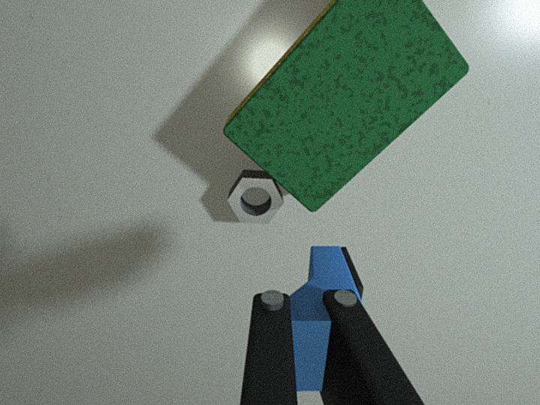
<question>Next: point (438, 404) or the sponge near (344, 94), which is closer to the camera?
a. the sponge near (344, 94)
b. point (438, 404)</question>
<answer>a.</answer>
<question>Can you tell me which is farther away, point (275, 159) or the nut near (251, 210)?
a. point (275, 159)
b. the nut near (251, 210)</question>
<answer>b.</answer>
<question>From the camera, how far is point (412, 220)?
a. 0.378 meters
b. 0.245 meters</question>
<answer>b.</answer>
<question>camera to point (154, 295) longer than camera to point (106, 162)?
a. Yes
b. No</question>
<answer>a.</answer>
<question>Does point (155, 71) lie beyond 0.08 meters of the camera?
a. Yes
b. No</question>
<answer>a.</answer>
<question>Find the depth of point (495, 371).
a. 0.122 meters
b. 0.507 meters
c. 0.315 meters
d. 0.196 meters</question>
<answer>c.</answer>
